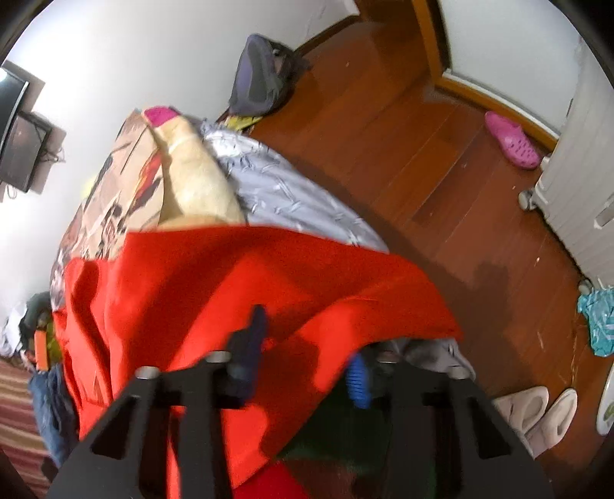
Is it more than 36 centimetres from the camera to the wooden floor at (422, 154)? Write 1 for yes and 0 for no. 1
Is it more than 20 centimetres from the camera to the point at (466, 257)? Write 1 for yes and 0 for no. 1
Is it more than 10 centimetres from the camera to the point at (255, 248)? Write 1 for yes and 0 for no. 1
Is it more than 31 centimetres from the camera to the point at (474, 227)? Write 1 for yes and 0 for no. 1
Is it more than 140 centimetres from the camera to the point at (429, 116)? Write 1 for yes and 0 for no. 0
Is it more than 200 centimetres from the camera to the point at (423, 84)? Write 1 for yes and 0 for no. 0
